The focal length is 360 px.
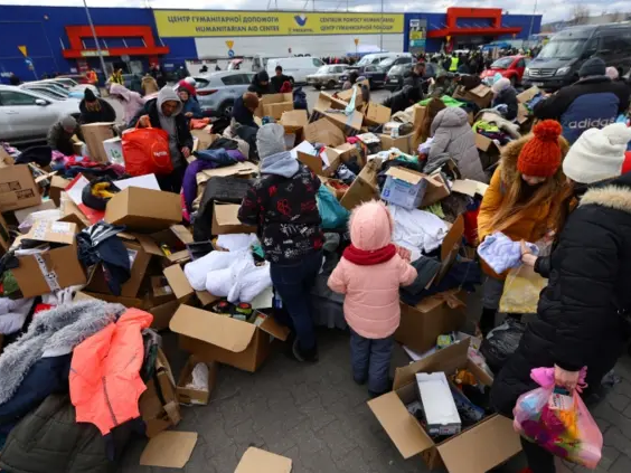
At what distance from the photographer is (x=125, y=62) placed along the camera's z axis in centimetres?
2665

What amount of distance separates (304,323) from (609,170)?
2031 millimetres

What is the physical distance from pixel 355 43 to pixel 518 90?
28.0 metres

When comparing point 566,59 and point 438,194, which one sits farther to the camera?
point 566,59

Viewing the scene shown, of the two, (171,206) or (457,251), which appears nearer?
(457,251)

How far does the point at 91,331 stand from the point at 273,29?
3469 cm

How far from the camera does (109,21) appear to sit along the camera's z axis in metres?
26.3

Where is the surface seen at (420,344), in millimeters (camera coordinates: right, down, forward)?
(793, 820, 2718)

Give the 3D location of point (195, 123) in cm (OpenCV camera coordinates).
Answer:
(-210, -198, 645)

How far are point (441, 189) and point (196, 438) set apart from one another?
2.72 metres

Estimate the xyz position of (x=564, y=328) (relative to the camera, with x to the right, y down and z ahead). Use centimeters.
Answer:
(93, 34, 132)

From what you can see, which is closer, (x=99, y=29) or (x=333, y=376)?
(x=333, y=376)

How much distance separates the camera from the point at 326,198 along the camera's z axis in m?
3.35

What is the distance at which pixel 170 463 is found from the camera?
7.38 feet

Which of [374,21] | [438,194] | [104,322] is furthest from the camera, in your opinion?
[374,21]

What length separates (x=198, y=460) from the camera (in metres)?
2.27

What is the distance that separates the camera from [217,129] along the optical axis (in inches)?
249

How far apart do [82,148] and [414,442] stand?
22.1 ft

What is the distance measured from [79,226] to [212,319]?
1.73 m

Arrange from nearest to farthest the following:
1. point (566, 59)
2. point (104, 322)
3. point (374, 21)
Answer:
1. point (104, 322)
2. point (566, 59)
3. point (374, 21)

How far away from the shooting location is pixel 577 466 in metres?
2.00

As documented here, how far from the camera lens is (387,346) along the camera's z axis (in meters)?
2.42

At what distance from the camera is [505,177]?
237 cm
